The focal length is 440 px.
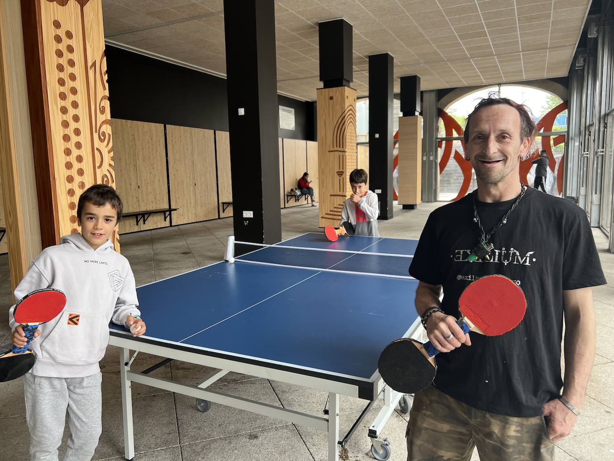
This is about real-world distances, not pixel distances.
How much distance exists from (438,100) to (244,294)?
55.6ft

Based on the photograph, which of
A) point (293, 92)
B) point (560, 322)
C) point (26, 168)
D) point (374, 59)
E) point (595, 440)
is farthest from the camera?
point (293, 92)

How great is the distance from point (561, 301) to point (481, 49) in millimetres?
11884

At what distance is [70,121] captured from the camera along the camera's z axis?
3359 mm

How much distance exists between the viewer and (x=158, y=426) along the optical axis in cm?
260

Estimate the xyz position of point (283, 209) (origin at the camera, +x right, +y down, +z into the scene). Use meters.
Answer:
(-0.89, -0.77, 16.25)

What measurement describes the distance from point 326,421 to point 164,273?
5071 millimetres

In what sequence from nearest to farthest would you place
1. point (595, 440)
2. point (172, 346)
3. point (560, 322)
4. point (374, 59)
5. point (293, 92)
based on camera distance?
point (560, 322), point (172, 346), point (595, 440), point (374, 59), point (293, 92)

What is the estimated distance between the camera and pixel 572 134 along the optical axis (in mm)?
14740

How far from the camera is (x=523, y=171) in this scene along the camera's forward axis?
16874 millimetres

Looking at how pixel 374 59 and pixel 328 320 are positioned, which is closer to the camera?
pixel 328 320

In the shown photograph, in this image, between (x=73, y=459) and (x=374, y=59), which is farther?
(x=374, y=59)

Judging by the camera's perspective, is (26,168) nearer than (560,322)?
No

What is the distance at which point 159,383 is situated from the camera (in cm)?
223

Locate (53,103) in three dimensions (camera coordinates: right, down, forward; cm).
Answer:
(-189, -95, 326)

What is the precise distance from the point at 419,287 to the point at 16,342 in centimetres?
137

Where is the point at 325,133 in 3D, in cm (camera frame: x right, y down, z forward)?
(43, -225, 1014)

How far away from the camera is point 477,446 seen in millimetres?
1346

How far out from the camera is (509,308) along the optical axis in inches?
42.5

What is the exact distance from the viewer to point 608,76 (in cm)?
863

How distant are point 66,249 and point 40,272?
129 millimetres

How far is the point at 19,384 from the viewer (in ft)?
10.4

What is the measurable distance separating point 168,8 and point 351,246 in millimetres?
6687
